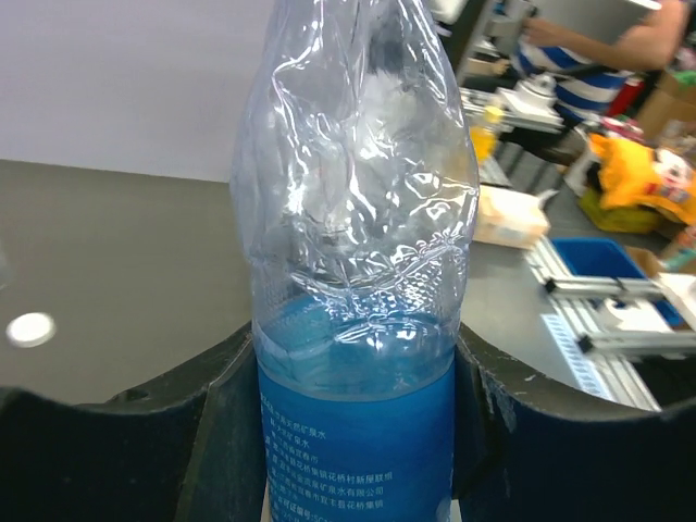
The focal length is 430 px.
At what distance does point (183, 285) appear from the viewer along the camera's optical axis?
1.923ft

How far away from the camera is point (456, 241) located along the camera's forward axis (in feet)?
0.316

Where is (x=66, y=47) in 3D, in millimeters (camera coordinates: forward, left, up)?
(595, 406, 304)

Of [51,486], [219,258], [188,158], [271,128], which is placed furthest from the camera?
[188,158]

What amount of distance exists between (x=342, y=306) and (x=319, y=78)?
4.8cm

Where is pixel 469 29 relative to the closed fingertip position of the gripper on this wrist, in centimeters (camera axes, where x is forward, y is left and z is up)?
(29.8, -12.2, 26.5)

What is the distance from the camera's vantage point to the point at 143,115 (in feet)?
2.226

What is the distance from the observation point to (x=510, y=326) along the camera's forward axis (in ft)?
2.268

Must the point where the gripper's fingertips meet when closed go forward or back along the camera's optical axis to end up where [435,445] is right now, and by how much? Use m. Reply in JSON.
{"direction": "back", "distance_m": 0.052}

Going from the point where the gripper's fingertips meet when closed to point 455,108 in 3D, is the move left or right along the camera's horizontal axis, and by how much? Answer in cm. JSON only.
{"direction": "right", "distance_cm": 2.2}

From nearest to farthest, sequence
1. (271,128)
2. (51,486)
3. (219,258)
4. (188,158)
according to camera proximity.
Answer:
(51,486)
(271,128)
(219,258)
(188,158)

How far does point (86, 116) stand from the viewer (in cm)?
66.1

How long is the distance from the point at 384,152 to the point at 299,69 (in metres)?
0.025

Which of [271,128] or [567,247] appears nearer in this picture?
[271,128]

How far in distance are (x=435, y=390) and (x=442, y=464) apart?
0.023m

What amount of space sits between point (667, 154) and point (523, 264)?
7.460ft

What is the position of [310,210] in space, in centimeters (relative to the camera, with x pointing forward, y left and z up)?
(8.8, 0.9, 1.1)

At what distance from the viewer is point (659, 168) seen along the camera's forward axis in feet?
7.781

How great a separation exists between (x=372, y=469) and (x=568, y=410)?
1.78 inches

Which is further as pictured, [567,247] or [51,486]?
[567,247]

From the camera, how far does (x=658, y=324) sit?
30.57 inches

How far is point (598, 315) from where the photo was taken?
76.6cm

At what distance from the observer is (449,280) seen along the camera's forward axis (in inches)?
3.79

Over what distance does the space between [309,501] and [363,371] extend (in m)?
0.034

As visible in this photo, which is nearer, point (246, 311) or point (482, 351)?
point (482, 351)

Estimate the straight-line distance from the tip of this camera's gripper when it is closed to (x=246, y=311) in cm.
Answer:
46.2

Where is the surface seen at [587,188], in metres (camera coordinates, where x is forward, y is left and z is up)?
(2.744, -1.524, 0.476)
